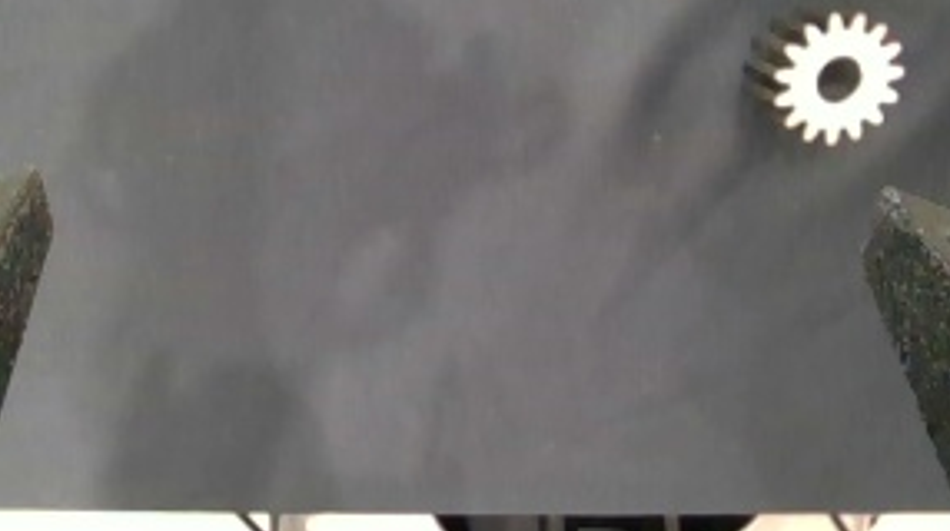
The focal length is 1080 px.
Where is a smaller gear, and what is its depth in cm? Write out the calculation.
Pixel: (822, 68)
Edge pixels: (818, 19), (834, 144)
Span in the image = √((834 - 818)² + (144 - 19)²) = 126 px
True span ≈ 4.0 cm
Depth = focal length × true span / span in the image = 1080 × 4.0 / 126 = 34.3 cm
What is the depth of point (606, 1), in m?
0.347
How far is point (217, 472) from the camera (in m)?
0.397
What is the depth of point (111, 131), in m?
0.349
